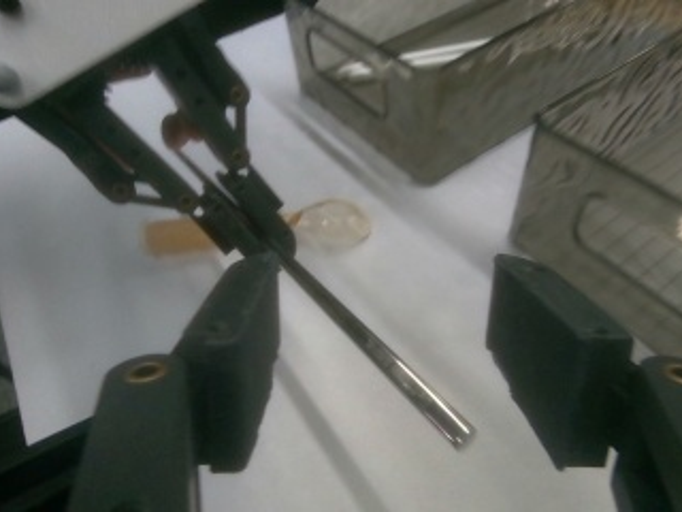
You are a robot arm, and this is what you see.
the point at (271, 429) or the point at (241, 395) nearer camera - the point at (241, 395)
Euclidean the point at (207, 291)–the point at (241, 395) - 7 inches
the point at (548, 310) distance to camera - 3 inches
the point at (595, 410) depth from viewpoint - 3 inches
